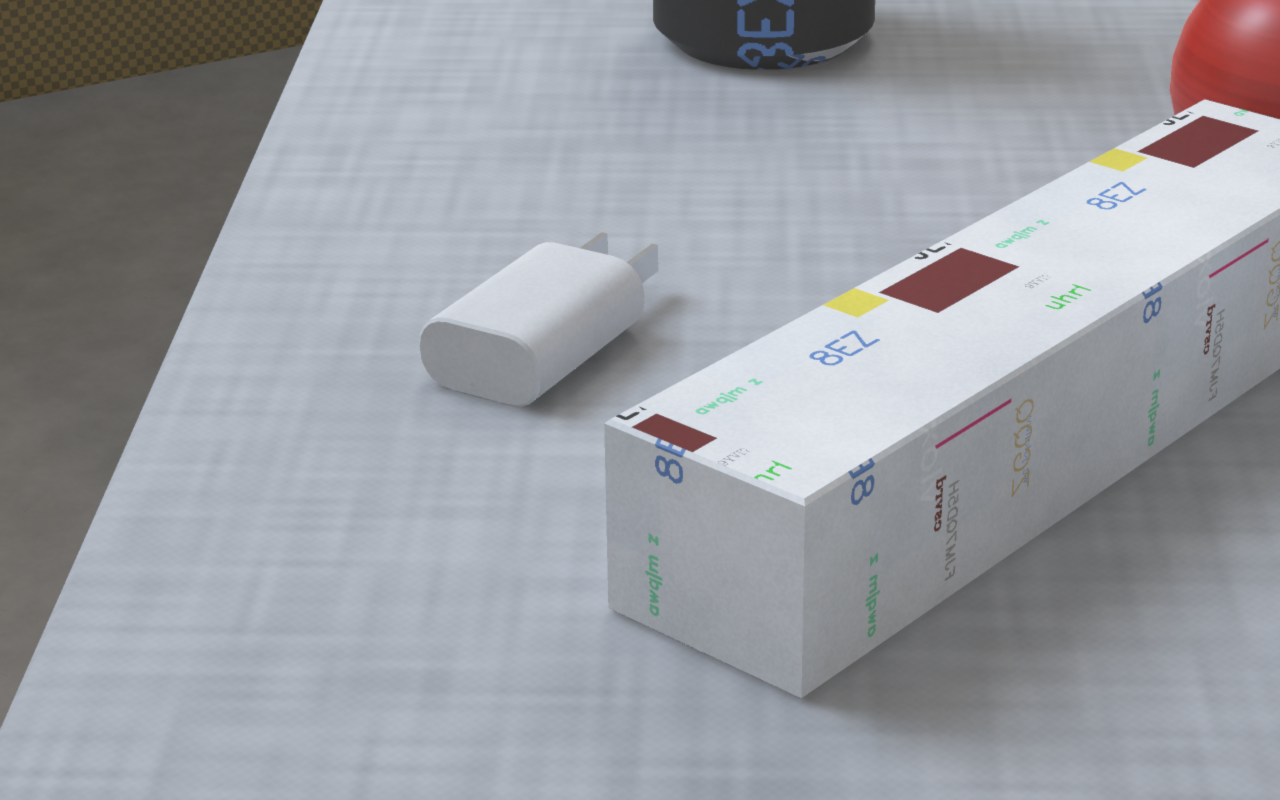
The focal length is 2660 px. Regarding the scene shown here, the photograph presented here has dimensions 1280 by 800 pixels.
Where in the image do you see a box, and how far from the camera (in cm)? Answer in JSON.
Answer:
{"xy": [949, 405], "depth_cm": 45.1}

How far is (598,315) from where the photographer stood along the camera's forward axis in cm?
54.5

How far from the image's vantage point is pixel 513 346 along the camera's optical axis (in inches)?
20.76

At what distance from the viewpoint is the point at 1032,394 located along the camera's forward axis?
1.536 feet

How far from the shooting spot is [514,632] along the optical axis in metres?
0.461

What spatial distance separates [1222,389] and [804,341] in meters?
0.101

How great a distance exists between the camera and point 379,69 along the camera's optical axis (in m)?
0.705

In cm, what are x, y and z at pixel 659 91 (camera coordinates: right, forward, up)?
(0.5, 68.8, 8.0)

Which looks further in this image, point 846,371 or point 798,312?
point 798,312

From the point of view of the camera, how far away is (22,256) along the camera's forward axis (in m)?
2.660

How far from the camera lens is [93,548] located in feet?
1.601

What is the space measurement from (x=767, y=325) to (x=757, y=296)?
0.57 inches

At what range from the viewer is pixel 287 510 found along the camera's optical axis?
0.499 metres

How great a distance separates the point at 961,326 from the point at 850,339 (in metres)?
0.021

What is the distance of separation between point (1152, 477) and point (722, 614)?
0.105 metres

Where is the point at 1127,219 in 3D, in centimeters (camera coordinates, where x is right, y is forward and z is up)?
(9.5, 51.8, 3.5)

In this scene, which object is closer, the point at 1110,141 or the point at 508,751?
the point at 508,751

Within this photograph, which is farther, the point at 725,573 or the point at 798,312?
the point at 798,312
